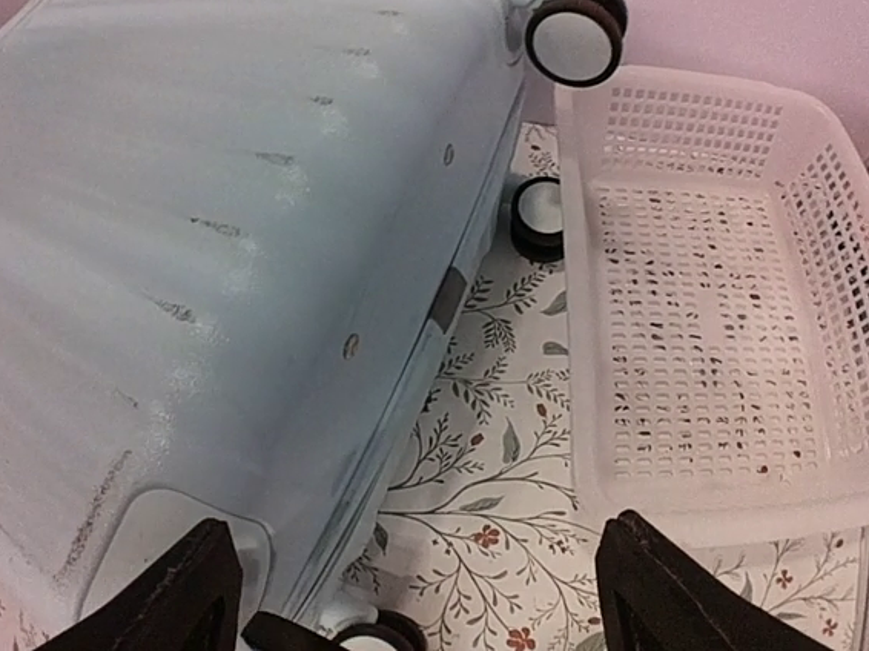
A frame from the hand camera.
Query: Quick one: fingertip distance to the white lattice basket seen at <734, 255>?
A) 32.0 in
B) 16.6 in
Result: B
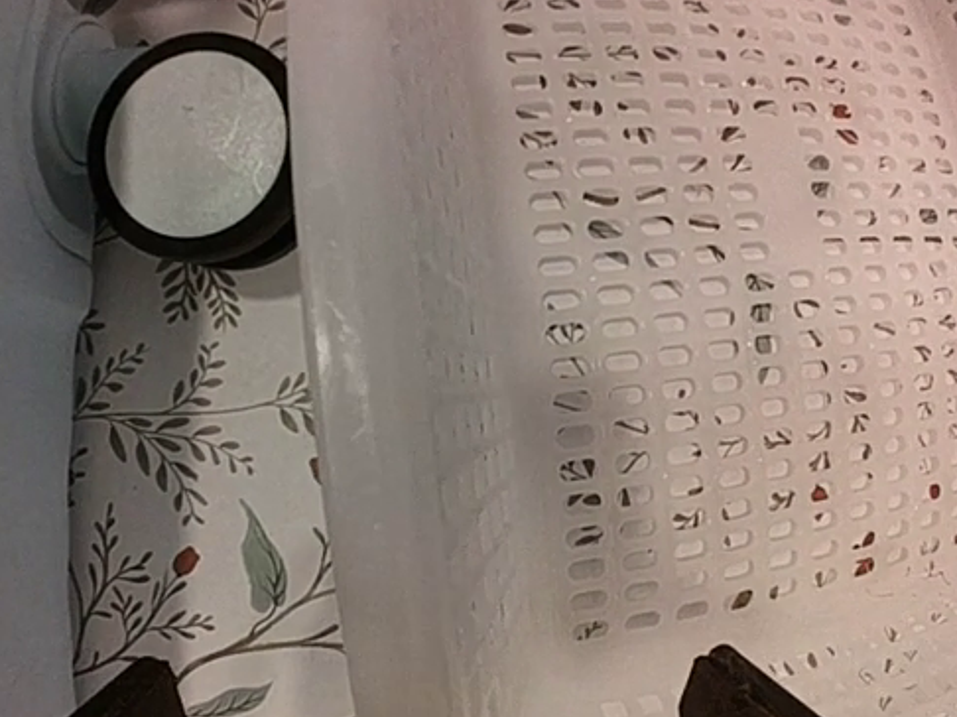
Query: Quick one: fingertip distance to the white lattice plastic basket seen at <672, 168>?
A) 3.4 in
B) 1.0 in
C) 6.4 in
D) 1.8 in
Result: C
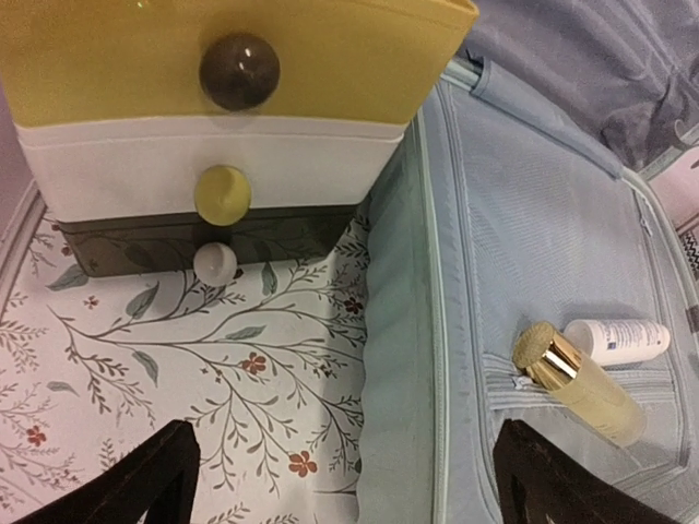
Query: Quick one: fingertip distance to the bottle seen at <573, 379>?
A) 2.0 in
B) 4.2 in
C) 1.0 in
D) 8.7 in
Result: D
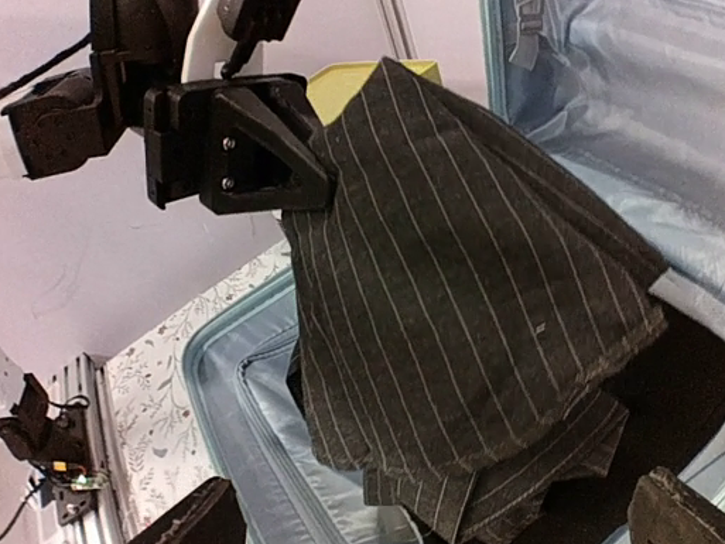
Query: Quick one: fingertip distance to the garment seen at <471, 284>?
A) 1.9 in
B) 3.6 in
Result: B
